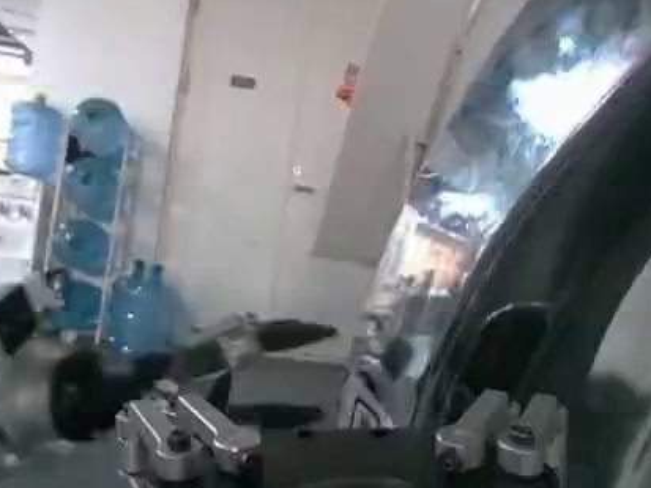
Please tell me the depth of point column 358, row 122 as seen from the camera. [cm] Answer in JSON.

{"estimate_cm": 139.7}

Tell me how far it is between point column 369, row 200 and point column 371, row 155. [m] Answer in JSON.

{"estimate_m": 0.124}

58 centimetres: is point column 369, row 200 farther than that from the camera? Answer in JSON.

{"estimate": true}

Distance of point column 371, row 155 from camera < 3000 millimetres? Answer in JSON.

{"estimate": true}

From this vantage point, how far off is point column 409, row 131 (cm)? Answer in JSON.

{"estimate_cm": 144.2}

